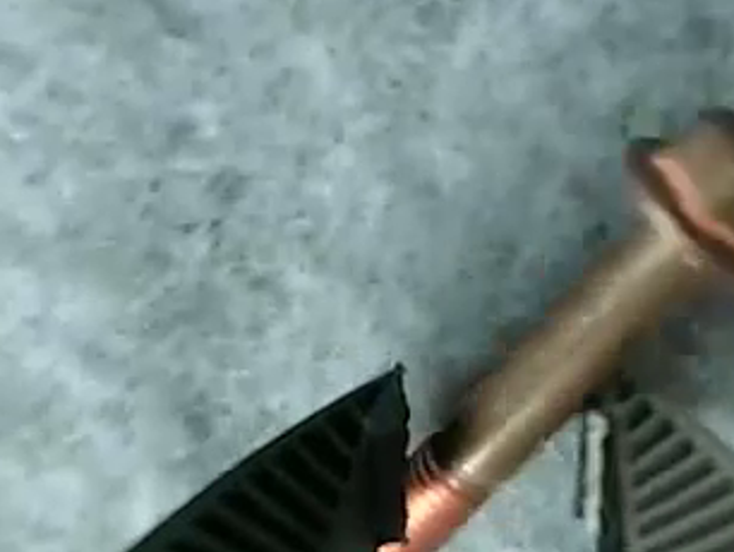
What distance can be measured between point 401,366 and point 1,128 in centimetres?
4.9

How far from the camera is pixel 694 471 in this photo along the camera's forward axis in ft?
0.327

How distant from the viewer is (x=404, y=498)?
11.9 centimetres

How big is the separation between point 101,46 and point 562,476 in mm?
67

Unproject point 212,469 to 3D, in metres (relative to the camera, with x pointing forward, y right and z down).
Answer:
(0.131, -0.018, 0.023)

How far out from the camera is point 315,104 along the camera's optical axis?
109 mm

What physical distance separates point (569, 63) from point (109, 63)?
4.6 cm

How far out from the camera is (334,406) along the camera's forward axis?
11.9 cm

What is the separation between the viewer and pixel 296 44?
107 millimetres

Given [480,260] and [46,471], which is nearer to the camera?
[480,260]

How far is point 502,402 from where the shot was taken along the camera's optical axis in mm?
114

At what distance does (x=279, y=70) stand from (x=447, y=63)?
1.7 centimetres

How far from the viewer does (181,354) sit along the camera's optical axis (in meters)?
0.124

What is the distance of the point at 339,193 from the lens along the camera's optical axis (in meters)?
0.112

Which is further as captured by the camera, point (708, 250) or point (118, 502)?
point (118, 502)

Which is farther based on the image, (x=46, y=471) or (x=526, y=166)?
(x=46, y=471)

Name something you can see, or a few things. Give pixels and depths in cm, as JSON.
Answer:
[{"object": "bolt", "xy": [627, 303], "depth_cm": 10.6}]

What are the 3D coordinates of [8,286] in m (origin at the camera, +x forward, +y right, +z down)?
(0.125, -0.039, 0.001)
